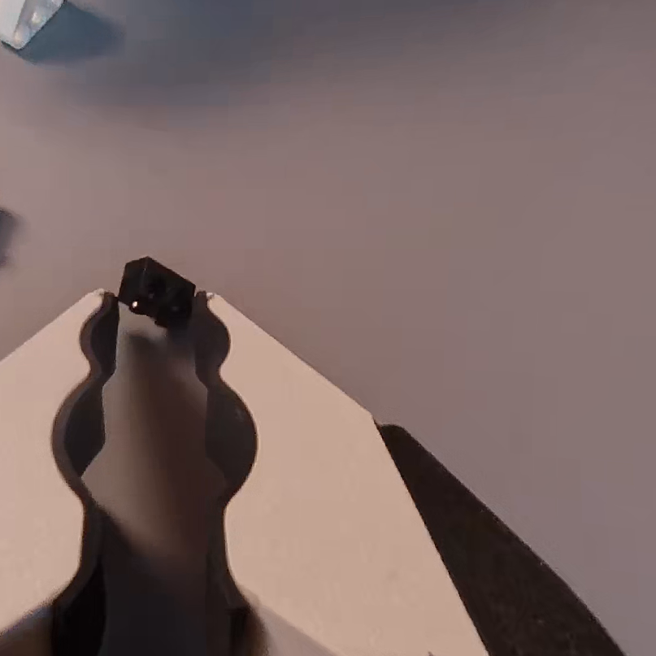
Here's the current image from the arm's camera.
Compute the norm of the vector from the spot at (25, 88) to the spot at (194, 24). (Unit: centimeters) Roughly is fine.
Answer:
Measured point to point, the spot at (25, 88) and the spot at (194, 24) are 5 centimetres apart.
what depth is the spot at (458, 257) at
(Unit: centimeters) Roughly is fine.
Answer:
The photo places the spot at (458, 257) at a depth of 18 centimetres.
For this image, determine the depth of the spot at (59, 63). (Unit: centimeters) Roughly is fine.
Answer:
From the viewpoint of this photo, the spot at (59, 63) is 17 centimetres away.
